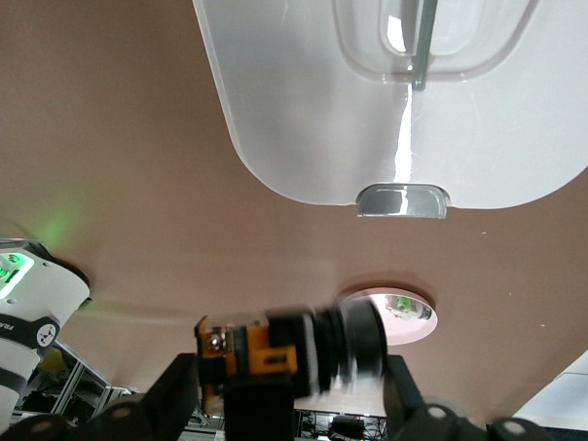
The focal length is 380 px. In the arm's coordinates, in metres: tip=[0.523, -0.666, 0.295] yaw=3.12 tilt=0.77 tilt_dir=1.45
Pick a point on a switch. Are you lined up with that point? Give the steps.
Switch: pixel (291, 349)
Spot straight below the gripper: (316, 166)
Gap right in the image ≈ 0.002 m
Gap up in the image ≈ 0.029 m, after correcting for the viewing angle (in raw pixels, the point is below the landing spot)
Image right, in the arm's axes = (cos(yaw), sin(yaw)) = (cos(3.12), sin(3.12)) = (-1.000, 0.022)
Image up, in the arm's axes = (-sin(yaw), cos(yaw)) = (-0.022, -1.000)
Move = gap right × image right + gap up × image up = 0.002 × (-1.000, 0.022) + 0.029 × (-0.022, -1.000) = (-0.003, -0.029) m
Target = tip + move = (0.523, -0.666) + (-0.003, -0.029) = (0.520, -0.695) m
Length of the move = √((-0.003)² + (-0.029)²) = 0.029 m
Lined up (within 0.02 m)? 0.029 ≥ 0.02, so no
